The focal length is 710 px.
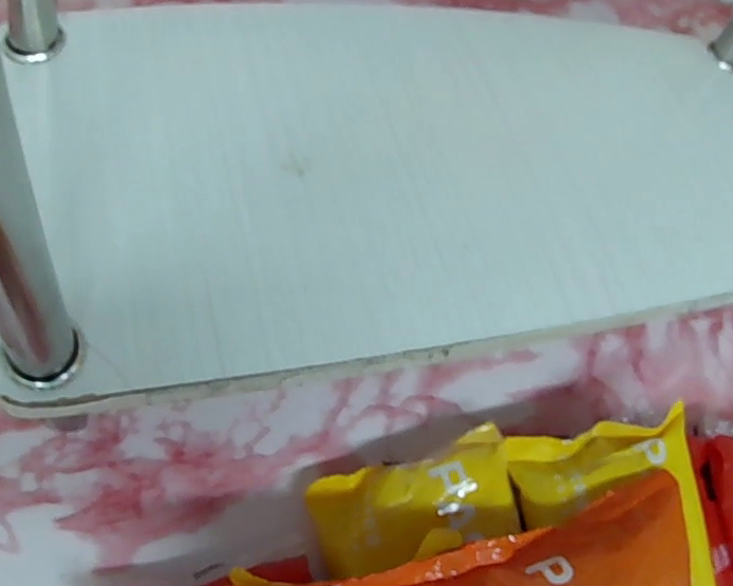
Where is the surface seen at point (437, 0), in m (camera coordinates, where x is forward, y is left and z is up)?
(0.491, -0.057, 0.213)

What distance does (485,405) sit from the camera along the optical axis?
0.343 metres

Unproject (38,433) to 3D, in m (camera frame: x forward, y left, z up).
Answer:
(0.277, 0.138, -0.061)

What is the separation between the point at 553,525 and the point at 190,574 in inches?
5.92

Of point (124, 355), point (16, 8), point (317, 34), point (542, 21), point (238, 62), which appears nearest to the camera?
point (124, 355)

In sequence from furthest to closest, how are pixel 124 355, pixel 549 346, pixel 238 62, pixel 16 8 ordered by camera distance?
pixel 549 346, pixel 238 62, pixel 16 8, pixel 124 355

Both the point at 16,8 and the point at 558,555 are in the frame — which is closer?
the point at 558,555

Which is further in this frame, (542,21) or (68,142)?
(542,21)

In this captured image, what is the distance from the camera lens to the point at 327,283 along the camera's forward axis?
27.5cm

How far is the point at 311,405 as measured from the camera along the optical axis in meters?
0.319

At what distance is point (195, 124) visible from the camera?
294 millimetres

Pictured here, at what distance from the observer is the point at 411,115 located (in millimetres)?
331

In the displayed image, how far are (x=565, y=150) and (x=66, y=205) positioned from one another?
240mm

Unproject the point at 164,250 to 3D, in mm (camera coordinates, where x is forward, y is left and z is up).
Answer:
(262, 76, 16)

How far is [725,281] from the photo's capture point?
34.2 cm

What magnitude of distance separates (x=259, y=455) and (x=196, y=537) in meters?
0.046

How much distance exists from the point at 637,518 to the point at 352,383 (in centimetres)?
14.5

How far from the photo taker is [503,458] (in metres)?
0.300

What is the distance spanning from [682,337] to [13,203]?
1.238ft

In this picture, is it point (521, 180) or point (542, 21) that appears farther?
point (542, 21)

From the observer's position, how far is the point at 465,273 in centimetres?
29.5

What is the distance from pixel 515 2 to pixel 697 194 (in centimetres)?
23.8

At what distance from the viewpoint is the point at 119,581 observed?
0.846ft
